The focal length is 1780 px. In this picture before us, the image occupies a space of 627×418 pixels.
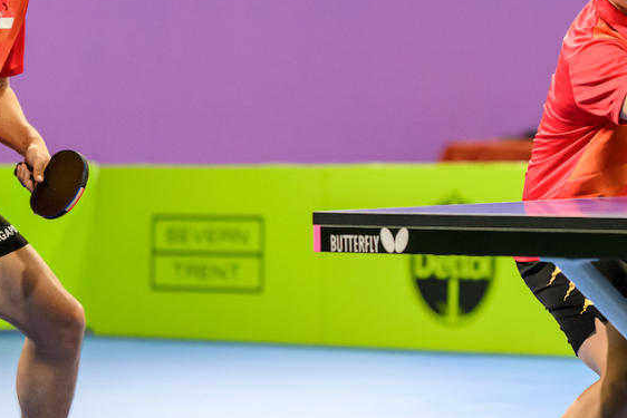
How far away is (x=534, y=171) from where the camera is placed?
4003mm

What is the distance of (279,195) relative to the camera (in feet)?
27.7

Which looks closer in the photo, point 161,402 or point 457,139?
point 161,402

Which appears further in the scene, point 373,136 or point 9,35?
point 373,136

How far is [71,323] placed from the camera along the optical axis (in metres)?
4.29

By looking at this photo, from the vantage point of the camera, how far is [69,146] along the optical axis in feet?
36.3

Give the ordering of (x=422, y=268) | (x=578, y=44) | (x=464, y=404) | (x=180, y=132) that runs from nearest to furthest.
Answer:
(x=578, y=44) < (x=464, y=404) < (x=422, y=268) < (x=180, y=132)

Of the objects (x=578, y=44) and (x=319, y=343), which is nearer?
(x=578, y=44)

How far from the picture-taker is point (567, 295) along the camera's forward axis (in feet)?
12.8

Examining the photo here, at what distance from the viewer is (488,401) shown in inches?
262

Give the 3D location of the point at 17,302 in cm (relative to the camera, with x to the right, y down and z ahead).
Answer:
(-69, 22, 422)

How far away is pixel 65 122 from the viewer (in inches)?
432

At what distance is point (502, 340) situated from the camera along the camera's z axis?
26.2ft

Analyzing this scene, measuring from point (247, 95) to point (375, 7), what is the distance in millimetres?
1062

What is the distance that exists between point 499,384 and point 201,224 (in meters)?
2.08

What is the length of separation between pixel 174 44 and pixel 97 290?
2.84m

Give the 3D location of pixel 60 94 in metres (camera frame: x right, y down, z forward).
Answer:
(-1.53, -0.70, 10.99)

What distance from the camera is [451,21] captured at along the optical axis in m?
12.0

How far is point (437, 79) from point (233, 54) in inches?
57.5

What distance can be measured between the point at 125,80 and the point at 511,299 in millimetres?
4038

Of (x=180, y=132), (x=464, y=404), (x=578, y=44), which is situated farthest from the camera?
(x=180, y=132)

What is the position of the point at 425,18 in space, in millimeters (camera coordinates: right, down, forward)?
(754, -1288, 11963)

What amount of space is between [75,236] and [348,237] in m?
5.65
